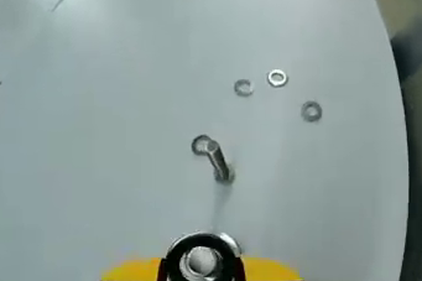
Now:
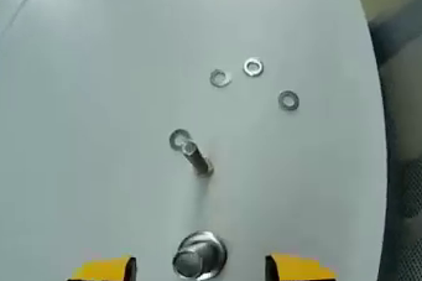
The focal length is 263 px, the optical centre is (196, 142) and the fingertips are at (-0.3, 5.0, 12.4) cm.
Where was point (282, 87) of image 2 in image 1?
[306, 98]
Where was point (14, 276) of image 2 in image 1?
[23, 275]
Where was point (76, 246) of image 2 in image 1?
[90, 247]
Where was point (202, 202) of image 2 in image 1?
[222, 206]
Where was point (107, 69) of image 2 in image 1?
[131, 76]
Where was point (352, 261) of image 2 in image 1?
[372, 274]
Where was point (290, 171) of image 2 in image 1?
[311, 180]
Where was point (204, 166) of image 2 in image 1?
[226, 172]
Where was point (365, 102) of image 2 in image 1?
[387, 115]
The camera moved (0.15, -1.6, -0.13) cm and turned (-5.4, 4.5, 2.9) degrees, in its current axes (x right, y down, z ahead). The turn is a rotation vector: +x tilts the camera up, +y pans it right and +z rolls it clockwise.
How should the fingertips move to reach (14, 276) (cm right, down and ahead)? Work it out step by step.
In image 1: (23, 275)
Lens distortion: too large to triangulate
Depth by eye ≈ 21.4 cm
Right of the camera ≈ -20.5 cm
Down from the camera ≈ 15.2 cm
From the fingertips = (right, down, depth) − fingertips = (-20.5, 15.2, 21.4) − (-0.3, 5.0, 12.4) = (-20.2, 10.2, 9.0) cm
If I closed now, would that point be between the fingertips? no
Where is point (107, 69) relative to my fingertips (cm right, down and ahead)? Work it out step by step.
In image 1: (131, 76)
Lens distortion: too large to triangulate
Depth by eye ≈ 27.1 cm
Right of the camera ≈ -9.9 cm
Down from the camera ≈ -8.0 cm
From the fingertips = (right, down, depth) − fingertips = (-9.9, -8.0, 27.1) − (-0.3, 5.0, 12.4) = (-9.6, -13.0, 14.7) cm
If I closed now, would that point be between the fingertips? no
